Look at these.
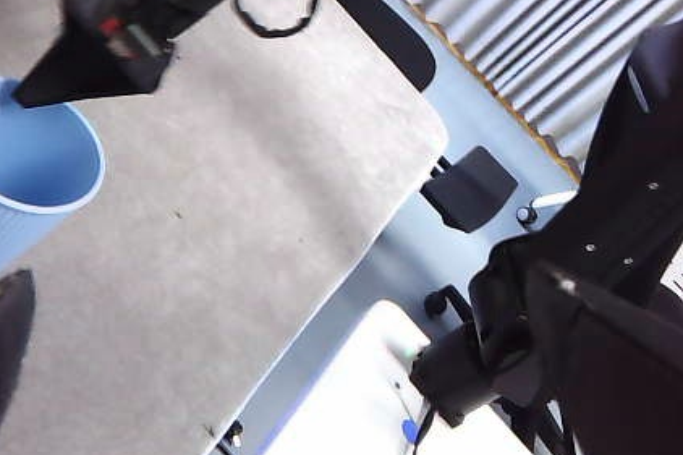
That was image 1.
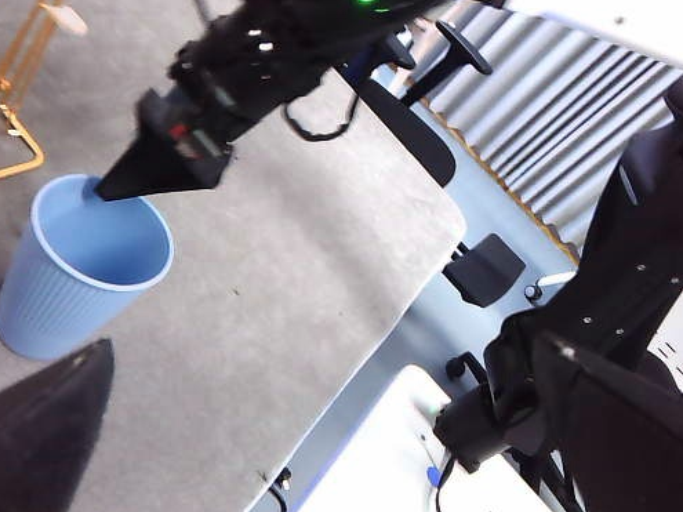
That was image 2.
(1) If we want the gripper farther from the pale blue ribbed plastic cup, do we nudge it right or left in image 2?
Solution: right
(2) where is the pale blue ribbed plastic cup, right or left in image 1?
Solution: left
